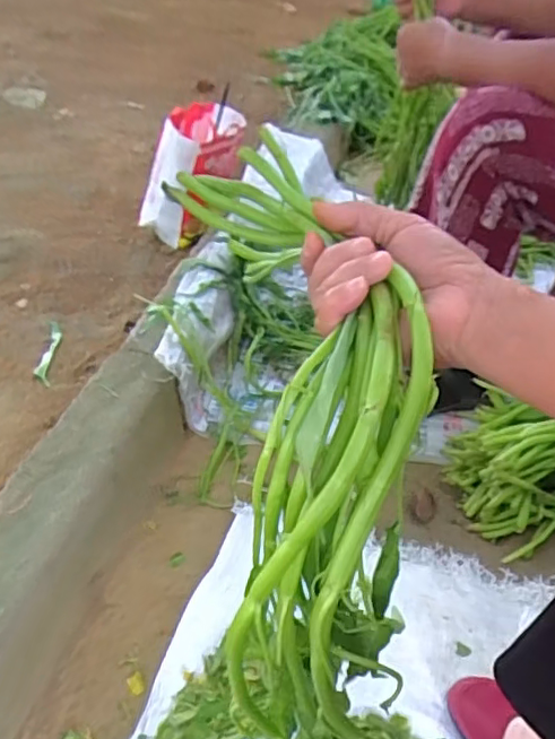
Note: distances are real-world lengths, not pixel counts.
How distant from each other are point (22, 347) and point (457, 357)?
0.785 m

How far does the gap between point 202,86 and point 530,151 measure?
52.13 inches

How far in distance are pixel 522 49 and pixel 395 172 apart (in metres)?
0.341

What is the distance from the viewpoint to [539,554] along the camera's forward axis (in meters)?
0.807

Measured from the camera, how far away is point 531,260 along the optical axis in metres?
1.314

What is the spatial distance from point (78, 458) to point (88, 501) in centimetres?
5.6

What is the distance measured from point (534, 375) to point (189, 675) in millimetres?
544

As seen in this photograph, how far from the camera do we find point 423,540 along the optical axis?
32.43 inches

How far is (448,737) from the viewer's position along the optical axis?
0.632 meters

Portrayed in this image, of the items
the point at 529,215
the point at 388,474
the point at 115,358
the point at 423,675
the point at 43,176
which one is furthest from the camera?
the point at 43,176

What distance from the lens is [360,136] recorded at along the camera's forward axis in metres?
1.691

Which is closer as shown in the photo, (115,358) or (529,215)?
(529,215)

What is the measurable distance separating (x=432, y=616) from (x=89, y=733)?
397 mm

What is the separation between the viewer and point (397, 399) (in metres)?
0.337

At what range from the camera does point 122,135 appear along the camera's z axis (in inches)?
62.93

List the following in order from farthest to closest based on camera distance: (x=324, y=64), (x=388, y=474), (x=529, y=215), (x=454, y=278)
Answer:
(x=324, y=64)
(x=529, y=215)
(x=454, y=278)
(x=388, y=474)

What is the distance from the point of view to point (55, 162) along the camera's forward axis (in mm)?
1446

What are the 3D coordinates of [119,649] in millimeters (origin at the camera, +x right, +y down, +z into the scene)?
(-180, 318, 729)

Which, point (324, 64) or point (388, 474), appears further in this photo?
point (324, 64)

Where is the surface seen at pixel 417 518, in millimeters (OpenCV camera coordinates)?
(187, 198, 849)

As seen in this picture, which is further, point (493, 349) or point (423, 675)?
point (423, 675)

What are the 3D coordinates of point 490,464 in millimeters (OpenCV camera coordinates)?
(267, 120, 800)

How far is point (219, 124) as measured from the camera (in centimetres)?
124.6
